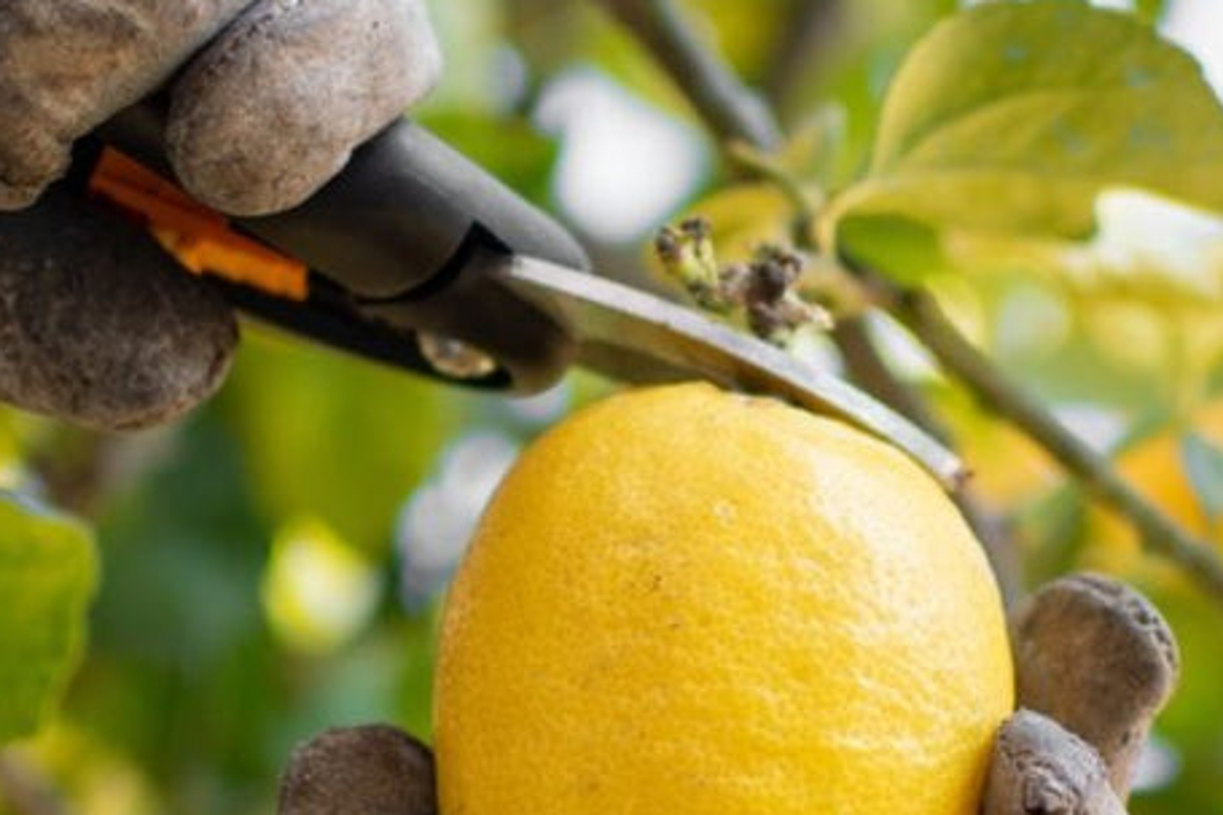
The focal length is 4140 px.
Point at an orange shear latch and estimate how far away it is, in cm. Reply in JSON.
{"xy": [192, 229], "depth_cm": 53.2}
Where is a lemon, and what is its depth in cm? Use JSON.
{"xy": [710, 735], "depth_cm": 47.3}
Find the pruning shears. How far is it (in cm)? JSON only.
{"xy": [294, 264], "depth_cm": 53.9}
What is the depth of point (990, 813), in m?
0.484
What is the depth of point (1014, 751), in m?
0.483
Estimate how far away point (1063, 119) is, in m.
0.595
